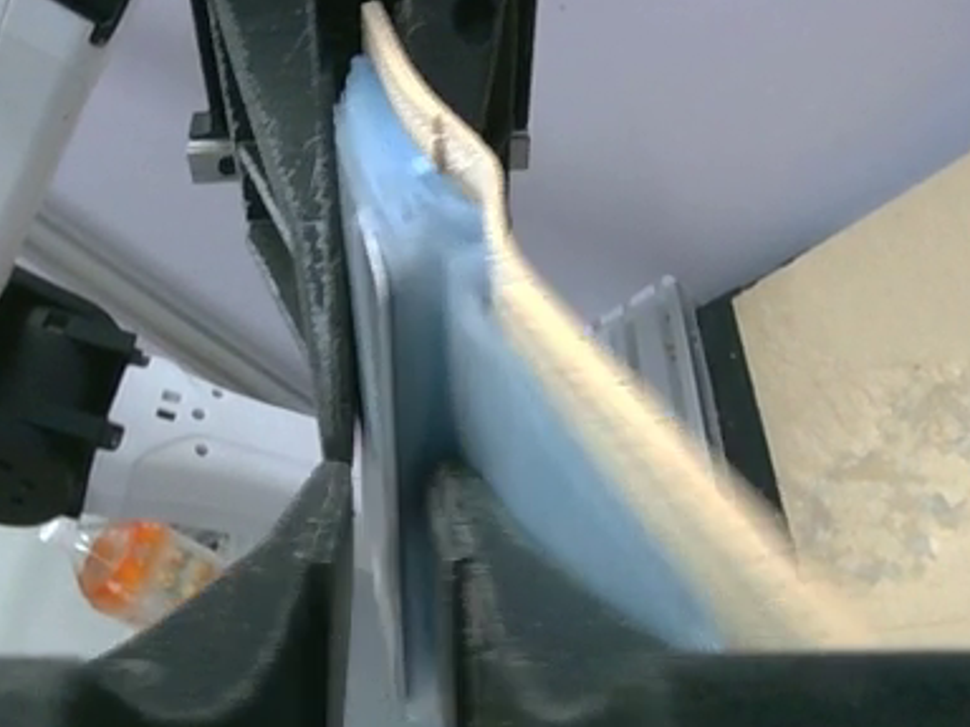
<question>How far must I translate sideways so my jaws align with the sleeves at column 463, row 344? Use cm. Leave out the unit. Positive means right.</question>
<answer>0.9</answer>
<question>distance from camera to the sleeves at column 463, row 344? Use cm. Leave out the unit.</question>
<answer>12.2</answer>
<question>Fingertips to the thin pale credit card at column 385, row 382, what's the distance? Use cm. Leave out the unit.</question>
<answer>2.4</answer>
